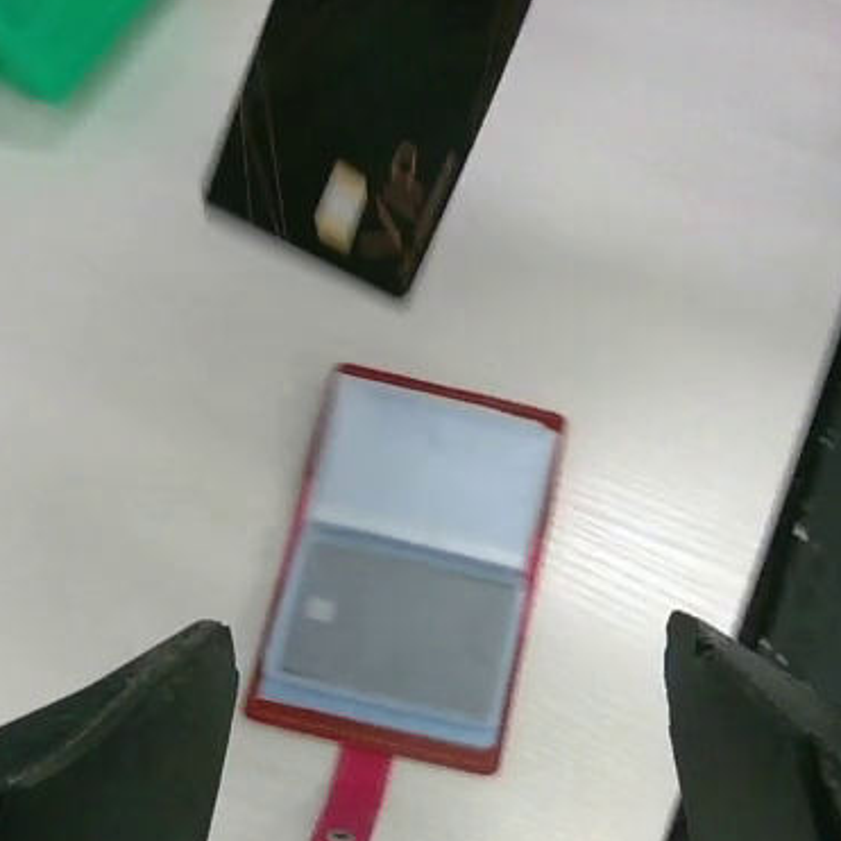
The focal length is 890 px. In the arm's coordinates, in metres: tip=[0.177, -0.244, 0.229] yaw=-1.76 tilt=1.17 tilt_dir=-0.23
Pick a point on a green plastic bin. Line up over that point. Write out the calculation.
Green plastic bin: at (37, 37)
Spot straight below the gripper: (413, 733)
Error right in the picture ≈ -0.164 m
Error up in the picture ≈ 0.284 m
Picture right, in the arm's axes = (cos(yaw), sin(yaw)) = (cos(-1.76), sin(-1.76)) = (-0.188, -0.982)
Picture up, in the arm's axes = (-sin(yaw), cos(yaw)) = (0.982, -0.188)
Move = error right × picture right + error up × picture up = -0.164 × (-0.188, -0.982) + 0.284 × (0.982, -0.188) = (0.310, 0.108) m
Goal = tip + move = (0.177, -0.244) + (0.310, 0.108) = (0.487, -0.136) m
Distance to move = √(0.310² + 0.108²) = 0.328 m
Lined up already (within 0.02 m)? 0.328 ≥ 0.02, so no
